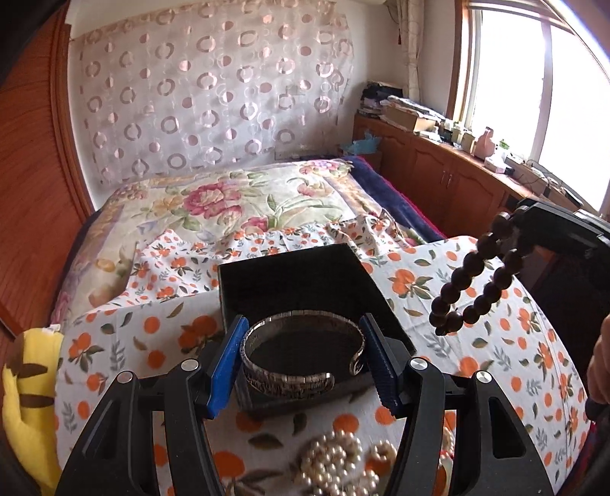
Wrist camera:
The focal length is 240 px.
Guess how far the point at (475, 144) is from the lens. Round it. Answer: 113 centimeters
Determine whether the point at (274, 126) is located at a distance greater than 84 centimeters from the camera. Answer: Yes
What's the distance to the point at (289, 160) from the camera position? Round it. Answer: 197 centimeters
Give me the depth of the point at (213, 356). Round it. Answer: 8 centimeters
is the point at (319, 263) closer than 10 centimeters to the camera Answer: No
